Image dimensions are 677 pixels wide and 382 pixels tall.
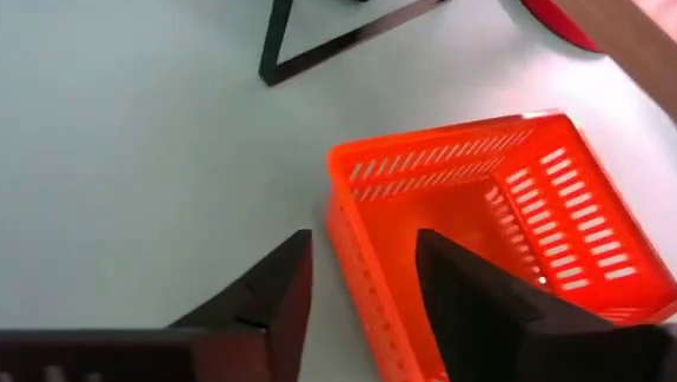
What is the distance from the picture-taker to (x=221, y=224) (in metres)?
0.188

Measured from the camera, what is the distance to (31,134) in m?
0.175

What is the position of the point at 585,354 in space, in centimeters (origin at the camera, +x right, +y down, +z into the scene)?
(3.1, 2.1, 4.8)

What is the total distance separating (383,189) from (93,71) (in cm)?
16.3

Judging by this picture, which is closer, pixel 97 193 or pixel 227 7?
pixel 97 193

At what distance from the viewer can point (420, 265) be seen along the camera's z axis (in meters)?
0.106

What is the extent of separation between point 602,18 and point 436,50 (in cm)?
21.0

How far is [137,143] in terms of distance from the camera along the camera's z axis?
0.623 ft

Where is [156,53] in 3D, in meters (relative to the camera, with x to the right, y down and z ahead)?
(-0.102, -0.077, 0.214)

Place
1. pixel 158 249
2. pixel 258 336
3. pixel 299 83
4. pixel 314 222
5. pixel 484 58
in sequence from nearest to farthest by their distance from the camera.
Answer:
pixel 258 336
pixel 158 249
pixel 314 222
pixel 299 83
pixel 484 58

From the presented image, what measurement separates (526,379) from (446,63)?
0.883ft

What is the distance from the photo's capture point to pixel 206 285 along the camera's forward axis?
0.573 feet

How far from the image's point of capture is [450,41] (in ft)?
0.997

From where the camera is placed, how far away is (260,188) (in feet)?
0.663

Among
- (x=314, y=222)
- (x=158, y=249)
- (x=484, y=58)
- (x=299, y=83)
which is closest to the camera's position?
(x=158, y=249)

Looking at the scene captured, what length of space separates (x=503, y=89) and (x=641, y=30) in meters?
0.224

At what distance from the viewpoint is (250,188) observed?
7.88 inches

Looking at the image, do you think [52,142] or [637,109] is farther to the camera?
[637,109]

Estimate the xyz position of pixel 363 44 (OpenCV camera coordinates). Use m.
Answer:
(0.017, -0.104, 0.271)

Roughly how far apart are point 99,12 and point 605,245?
30.4 centimetres

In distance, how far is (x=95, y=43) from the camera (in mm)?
204

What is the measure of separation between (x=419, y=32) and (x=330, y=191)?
0.162 m

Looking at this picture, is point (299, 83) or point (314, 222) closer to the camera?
point (314, 222)
